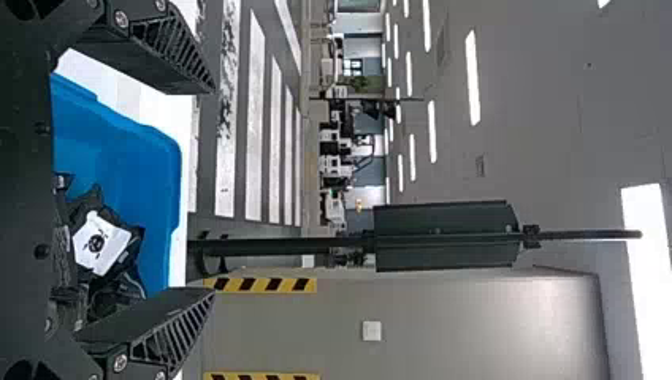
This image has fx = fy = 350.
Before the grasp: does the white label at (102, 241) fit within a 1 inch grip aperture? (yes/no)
no
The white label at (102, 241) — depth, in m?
0.391
